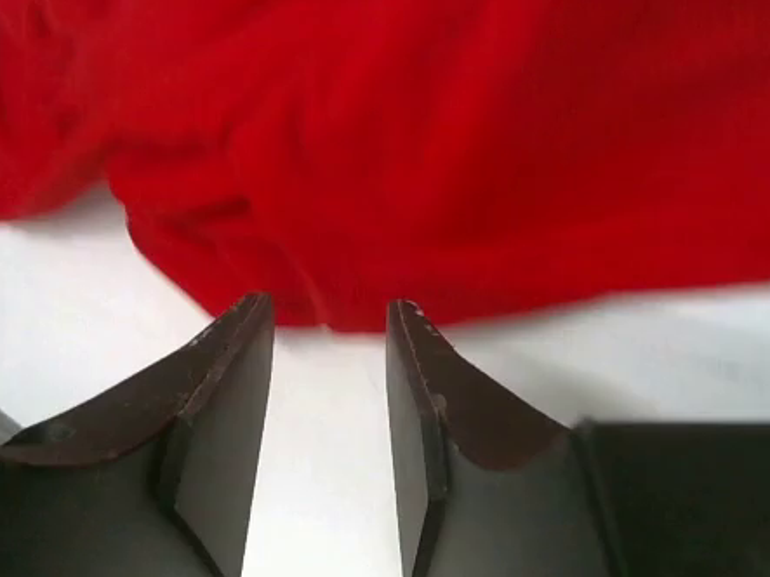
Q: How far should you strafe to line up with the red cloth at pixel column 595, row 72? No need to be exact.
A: Right by 6 cm
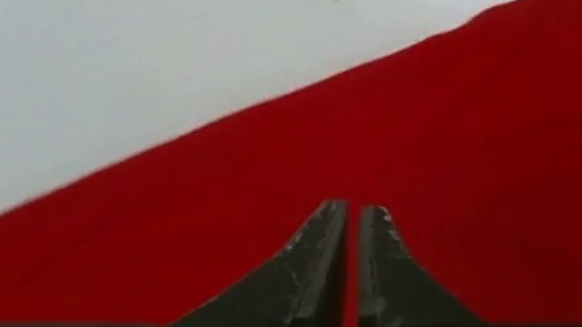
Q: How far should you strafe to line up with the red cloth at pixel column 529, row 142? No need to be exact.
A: Right by 8 cm
